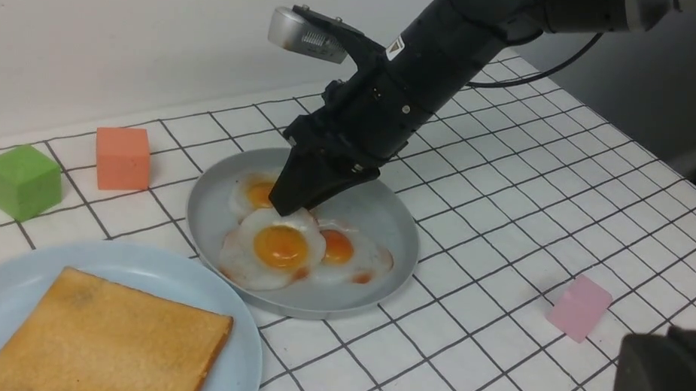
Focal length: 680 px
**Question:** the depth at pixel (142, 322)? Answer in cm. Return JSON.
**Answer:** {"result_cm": 43.9}

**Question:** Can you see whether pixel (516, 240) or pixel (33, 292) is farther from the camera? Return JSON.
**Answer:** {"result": "pixel (516, 240)"}

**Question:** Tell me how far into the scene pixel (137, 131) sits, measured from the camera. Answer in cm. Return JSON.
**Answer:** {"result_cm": 55.8}

